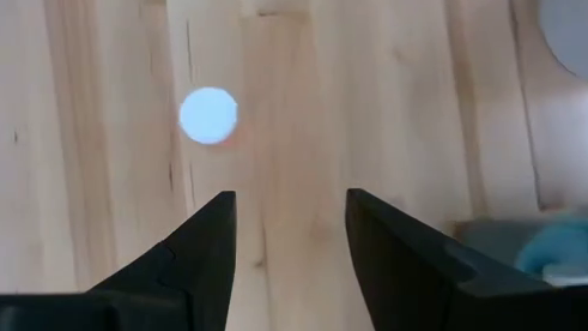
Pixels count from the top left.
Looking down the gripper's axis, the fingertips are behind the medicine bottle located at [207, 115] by 76mm.
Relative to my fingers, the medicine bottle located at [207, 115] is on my left.
